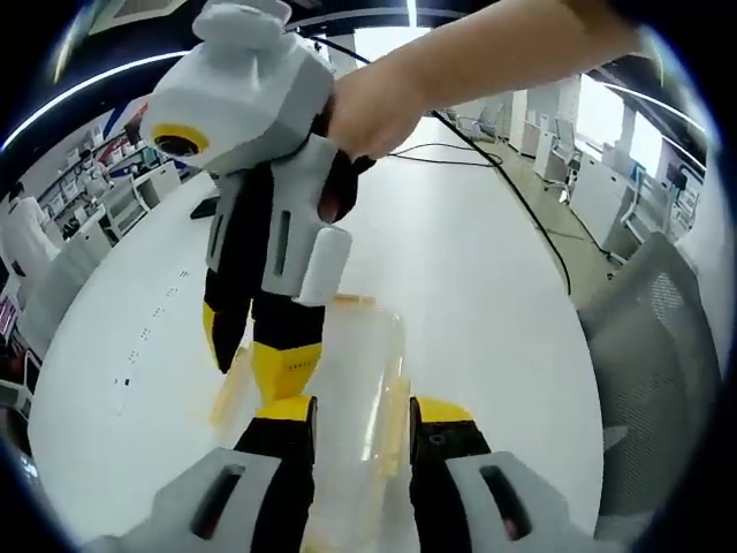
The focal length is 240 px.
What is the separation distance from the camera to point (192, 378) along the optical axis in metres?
0.21

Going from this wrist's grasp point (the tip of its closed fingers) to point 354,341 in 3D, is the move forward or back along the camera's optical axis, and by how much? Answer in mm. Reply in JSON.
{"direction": "forward", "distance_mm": 112}

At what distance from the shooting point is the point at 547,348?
205 millimetres

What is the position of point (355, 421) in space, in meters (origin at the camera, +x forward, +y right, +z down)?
(0.181, -0.007, 0.113)

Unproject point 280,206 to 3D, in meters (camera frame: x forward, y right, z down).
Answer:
(0.095, -0.035, -0.033)

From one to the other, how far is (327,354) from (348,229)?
0.690ft

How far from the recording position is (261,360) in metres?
0.10

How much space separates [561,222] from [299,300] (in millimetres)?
2739

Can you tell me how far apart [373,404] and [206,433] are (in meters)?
0.17

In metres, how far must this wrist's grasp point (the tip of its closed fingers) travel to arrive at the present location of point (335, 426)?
0.09

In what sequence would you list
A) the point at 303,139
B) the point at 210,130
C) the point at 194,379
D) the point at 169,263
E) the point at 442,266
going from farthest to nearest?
the point at 169,263 > the point at 442,266 > the point at 194,379 > the point at 303,139 > the point at 210,130

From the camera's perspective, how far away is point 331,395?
0.651 ft

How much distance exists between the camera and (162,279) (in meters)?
0.33

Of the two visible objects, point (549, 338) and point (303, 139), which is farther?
point (549, 338)

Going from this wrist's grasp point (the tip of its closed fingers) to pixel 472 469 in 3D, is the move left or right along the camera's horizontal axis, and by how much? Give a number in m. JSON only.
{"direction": "right", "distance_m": 0.033}

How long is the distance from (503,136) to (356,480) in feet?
18.16

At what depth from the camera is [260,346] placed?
3.98 inches

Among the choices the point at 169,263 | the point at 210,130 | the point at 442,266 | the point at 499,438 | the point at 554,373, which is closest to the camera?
the point at 210,130

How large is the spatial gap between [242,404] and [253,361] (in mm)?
130

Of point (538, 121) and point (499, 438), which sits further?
point (538, 121)

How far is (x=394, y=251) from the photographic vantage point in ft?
1.08

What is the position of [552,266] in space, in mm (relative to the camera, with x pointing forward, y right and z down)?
(290, 289, -29)

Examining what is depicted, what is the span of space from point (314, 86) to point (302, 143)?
0.03 meters

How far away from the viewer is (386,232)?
1.187 feet

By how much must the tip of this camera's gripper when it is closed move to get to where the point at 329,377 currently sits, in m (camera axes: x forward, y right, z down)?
(0.086, -0.028, 0.033)

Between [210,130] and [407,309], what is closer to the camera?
[210,130]

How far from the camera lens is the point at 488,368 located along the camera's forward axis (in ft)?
0.66
